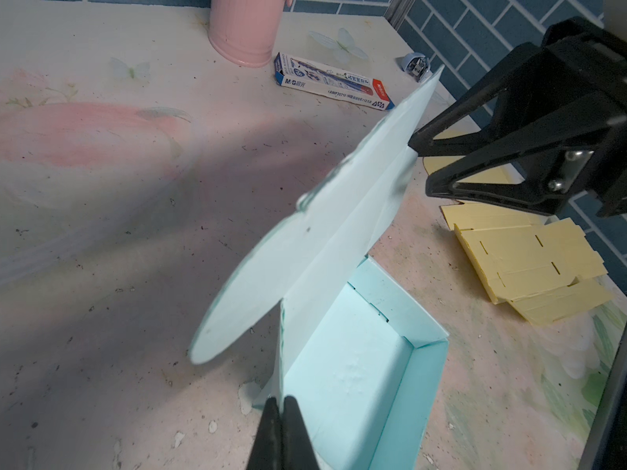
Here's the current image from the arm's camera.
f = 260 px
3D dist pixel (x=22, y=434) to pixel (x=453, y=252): 452 mm.
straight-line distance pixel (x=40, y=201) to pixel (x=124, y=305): 110 mm.
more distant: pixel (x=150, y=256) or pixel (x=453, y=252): Pixel (x=453, y=252).
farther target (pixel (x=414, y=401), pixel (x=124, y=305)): Pixel (x=414, y=401).
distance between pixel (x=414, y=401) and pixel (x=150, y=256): 258 mm.
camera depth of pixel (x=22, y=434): 130 mm.
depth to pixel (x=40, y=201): 191 mm.
